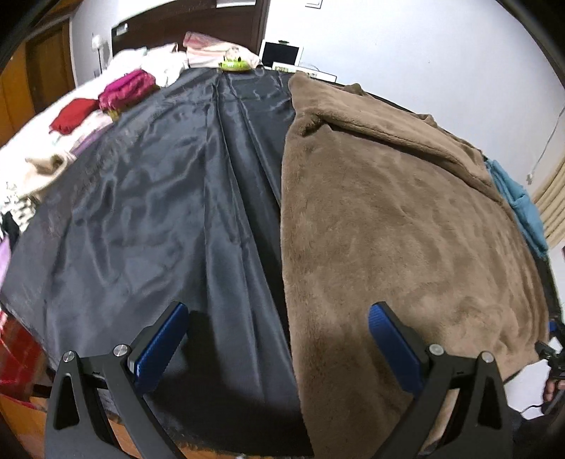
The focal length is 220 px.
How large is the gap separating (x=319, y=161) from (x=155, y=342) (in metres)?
0.20

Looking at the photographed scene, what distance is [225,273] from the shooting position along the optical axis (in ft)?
0.45

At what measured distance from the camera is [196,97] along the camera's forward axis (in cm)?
29.5

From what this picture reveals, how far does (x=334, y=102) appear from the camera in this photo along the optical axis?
0.25 meters

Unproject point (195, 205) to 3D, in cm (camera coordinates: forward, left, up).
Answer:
(16.5, 6.7, 2.9)

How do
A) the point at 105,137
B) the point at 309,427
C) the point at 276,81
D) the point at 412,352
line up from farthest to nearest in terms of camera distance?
the point at 276,81 > the point at 105,137 > the point at 309,427 > the point at 412,352

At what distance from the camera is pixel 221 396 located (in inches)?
3.71

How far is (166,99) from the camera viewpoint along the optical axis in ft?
0.95

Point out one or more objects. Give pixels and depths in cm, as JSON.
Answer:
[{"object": "large brown fleece garment", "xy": [388, 230], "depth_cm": 16.6}]

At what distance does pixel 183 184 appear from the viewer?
176mm

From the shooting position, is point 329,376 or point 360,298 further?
point 360,298

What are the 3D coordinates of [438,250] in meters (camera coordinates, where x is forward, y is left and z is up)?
(0.162, -0.147, -0.009)

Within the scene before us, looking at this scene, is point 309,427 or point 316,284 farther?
point 316,284

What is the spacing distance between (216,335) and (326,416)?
0.08 meters

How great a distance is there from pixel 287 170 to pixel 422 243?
0.447 feet

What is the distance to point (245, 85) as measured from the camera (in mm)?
351

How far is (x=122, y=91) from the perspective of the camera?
557 millimetres

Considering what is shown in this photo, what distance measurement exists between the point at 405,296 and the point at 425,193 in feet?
0.48
